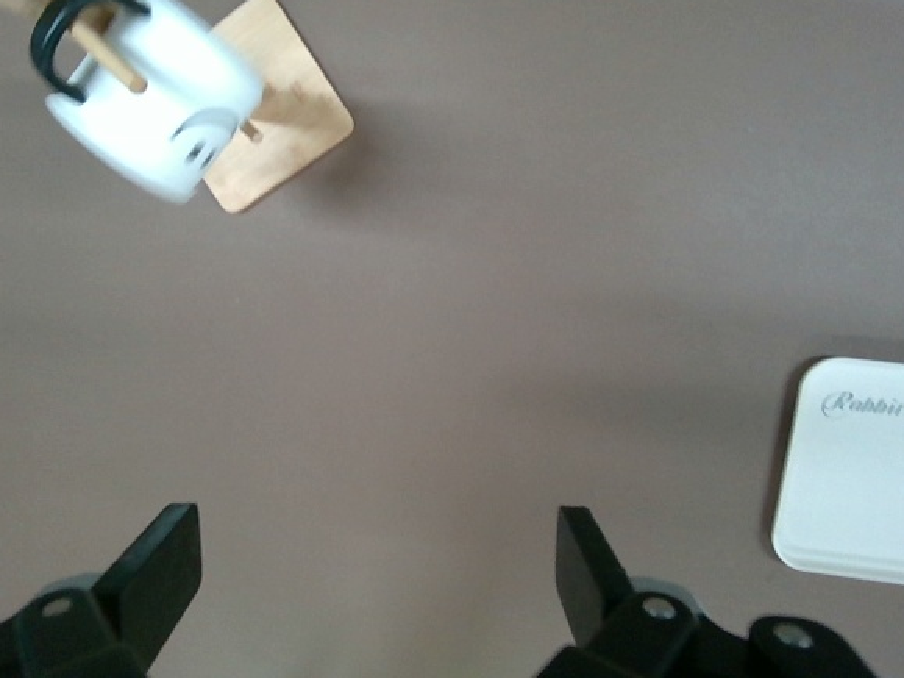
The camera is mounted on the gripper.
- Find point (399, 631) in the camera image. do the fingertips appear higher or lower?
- higher
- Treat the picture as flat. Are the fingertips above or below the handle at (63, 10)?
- below
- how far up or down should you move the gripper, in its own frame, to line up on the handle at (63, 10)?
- 19.8 cm up
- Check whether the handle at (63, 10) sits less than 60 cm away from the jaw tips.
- yes
